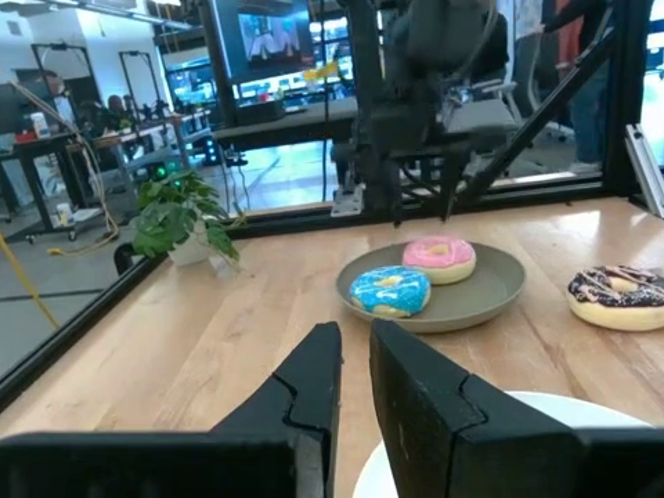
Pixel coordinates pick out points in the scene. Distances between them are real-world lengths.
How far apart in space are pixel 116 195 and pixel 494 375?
409.7 cm

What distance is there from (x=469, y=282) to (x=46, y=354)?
1.523 feet

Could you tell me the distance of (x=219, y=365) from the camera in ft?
1.371

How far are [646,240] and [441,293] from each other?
277mm

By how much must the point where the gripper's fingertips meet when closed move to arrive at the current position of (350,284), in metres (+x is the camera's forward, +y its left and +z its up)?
(0.398, -0.016, -0.020)

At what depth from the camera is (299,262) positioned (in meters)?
0.637

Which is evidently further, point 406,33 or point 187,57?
point 187,57

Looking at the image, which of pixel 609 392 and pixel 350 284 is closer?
pixel 609 392

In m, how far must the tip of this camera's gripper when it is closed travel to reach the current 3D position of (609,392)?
0.300

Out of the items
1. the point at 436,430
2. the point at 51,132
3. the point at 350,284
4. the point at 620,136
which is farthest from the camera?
the point at 51,132

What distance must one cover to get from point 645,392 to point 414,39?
12.66 inches

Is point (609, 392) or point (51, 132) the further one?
point (51, 132)

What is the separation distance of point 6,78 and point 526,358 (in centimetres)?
473.7

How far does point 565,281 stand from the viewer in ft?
1.588

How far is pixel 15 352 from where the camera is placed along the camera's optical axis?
215.7 cm

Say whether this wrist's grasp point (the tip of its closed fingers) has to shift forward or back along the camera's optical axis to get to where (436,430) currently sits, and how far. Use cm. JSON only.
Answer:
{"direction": "back", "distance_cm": 4.4}

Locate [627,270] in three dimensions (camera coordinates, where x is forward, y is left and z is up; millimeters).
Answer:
(429, -274, -20)

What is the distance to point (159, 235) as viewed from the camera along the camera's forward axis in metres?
0.623

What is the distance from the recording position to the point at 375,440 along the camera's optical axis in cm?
31.0

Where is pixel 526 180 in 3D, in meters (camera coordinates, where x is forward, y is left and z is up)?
(0.784, -0.331, 0.117)

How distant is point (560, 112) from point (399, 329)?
0.734 m

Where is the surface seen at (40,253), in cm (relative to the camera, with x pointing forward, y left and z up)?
(352.8, 239.5, -3.9)

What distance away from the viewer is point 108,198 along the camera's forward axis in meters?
3.847

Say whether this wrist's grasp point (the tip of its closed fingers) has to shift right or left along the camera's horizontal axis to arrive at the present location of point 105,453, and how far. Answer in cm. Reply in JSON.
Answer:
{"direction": "left", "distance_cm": 2.2}

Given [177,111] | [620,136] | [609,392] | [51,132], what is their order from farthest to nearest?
[177,111] → [51,132] → [620,136] → [609,392]

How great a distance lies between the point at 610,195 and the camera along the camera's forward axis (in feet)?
2.339

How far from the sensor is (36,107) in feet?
11.962
